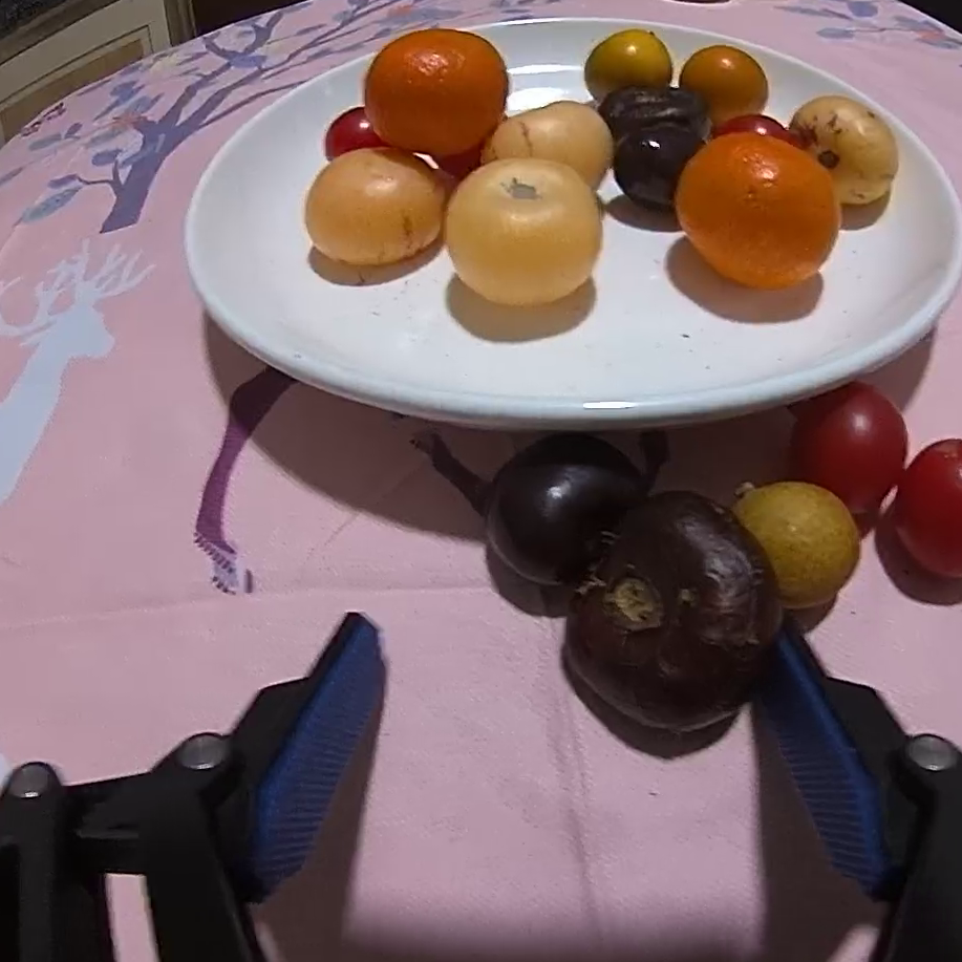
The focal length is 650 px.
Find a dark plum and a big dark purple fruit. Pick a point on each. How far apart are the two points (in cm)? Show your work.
Dark plum: pixel (561, 505), depth ≈ 12.1 cm
Big dark purple fruit: pixel (674, 610), depth ≈ 10.4 cm
Difference across the image ≈ 2.5 cm
Depth difference = 12.1 - 10.4 = 1.7 cm
Total distance = √(difference across the image² + depth difference²) = √(2.5² + 1.7²) = 3.0 cm
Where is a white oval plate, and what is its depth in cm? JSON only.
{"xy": [576, 356], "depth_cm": 16.3}
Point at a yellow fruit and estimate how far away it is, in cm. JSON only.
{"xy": [798, 543], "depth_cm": 11.3}
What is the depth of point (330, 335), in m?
0.162
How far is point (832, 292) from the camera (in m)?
0.177
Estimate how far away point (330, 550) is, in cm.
14.2
